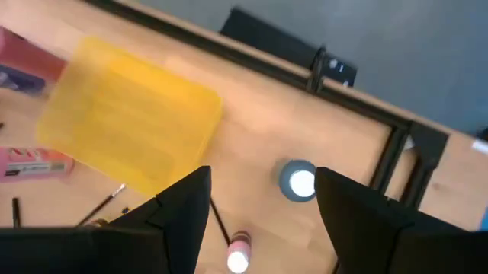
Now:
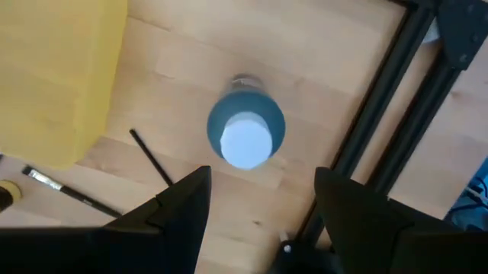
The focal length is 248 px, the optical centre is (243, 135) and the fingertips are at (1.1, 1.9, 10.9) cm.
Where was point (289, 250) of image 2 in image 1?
out of view
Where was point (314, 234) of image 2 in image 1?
out of view
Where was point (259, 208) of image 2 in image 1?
[292, 265]
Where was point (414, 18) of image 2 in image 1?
[396, 134]
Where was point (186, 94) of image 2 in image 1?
[249, 169]
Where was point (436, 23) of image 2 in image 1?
[411, 138]
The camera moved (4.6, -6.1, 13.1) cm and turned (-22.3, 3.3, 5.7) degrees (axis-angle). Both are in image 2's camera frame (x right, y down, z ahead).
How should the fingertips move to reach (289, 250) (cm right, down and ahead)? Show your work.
In image 1: out of view, so can't triangulate
Depth by eye ≈ 32.2 cm
Right of the camera = (x - centre x) * depth / focal length = (289 - 243) * 32.2 / 248 = 6.0 cm
Down from the camera = (y - centre y) * depth / focal length = (250 - 135) * 32.2 / 248 = 14.9 cm
Offset = (right, down, depth) - fingertips = (6.0, 14.9, 32.2) - (1.1, 1.9, 10.9) = (4.9, 13.0, 21.3) cm
Would closing now pinch that exact spot? no
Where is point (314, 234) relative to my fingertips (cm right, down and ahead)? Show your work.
In image 1: out of view, so can't triangulate
Depth by eye ≈ 32.6 cm
Right of the camera ≈ 9.5 cm
Down from the camera ≈ 13.2 cm
Offset = (right, down, depth) - fingertips = (9.5, 13.2, 32.6) - (1.1, 1.9, 10.9) = (8.4, 11.3, 21.7) cm
Would closing now pinch that exact spot? no
